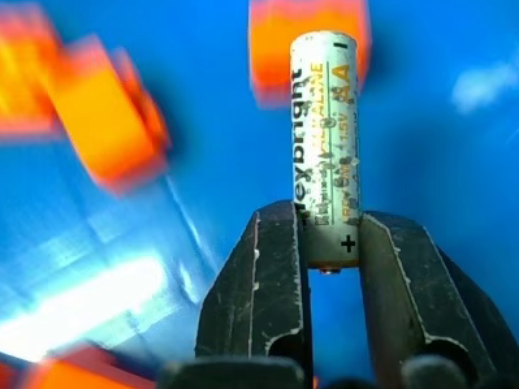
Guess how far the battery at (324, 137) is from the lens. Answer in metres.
0.109 m
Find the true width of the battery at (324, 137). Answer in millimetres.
14 mm
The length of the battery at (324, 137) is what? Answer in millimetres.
52 mm
